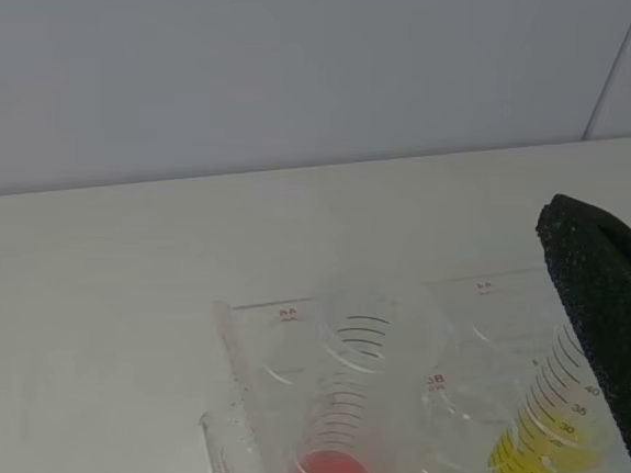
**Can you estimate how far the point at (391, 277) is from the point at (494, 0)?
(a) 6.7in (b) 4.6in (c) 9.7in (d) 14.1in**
a

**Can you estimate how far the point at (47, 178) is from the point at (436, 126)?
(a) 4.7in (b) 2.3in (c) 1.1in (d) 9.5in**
d

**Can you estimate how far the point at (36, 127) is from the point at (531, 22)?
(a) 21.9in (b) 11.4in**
b

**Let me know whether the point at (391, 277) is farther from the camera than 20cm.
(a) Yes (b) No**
a

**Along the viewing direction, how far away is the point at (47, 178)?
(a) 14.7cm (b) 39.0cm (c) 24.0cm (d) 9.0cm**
b

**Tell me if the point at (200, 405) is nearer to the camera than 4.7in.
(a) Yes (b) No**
b

